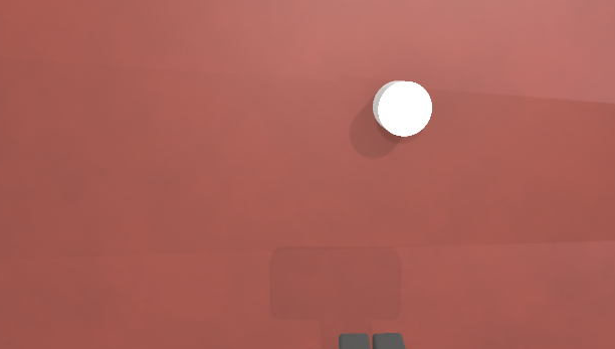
How long would a straight line from the cylinder at 402,108 to the surface at 105,146 be? About 19.5 centimeters
How far into the scene is the cylinder at 402,108, counting from the camera? About 28.2 centimeters
Checking: how far is the surface at 609,126 from my camera right now? About 30.9 centimeters
